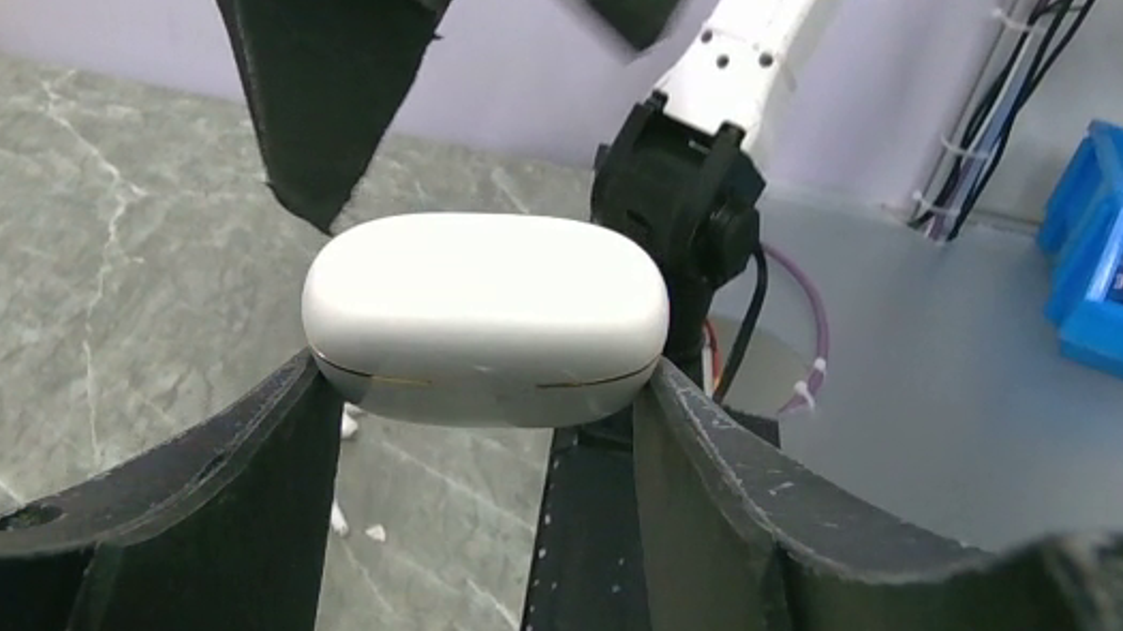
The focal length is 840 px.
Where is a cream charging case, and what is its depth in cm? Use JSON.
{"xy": [441, 319], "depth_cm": 11.7}
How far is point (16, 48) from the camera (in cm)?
79.9
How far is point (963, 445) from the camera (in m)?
0.493
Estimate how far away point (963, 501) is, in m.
0.456
